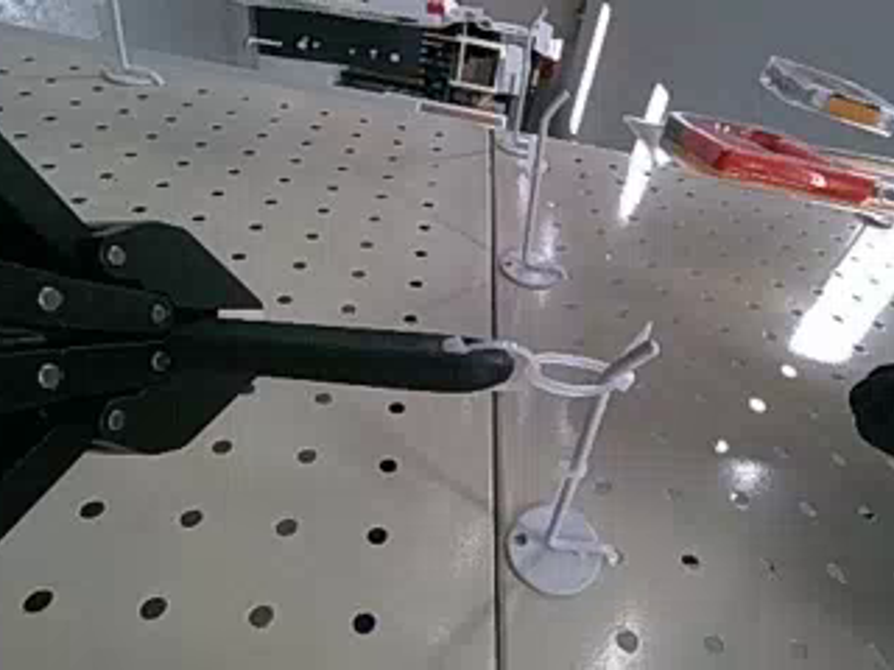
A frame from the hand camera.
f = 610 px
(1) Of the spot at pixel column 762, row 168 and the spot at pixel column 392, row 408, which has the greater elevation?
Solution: spot at pixel column 762, row 168
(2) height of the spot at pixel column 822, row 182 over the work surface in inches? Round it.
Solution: 4
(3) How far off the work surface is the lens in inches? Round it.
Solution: 7
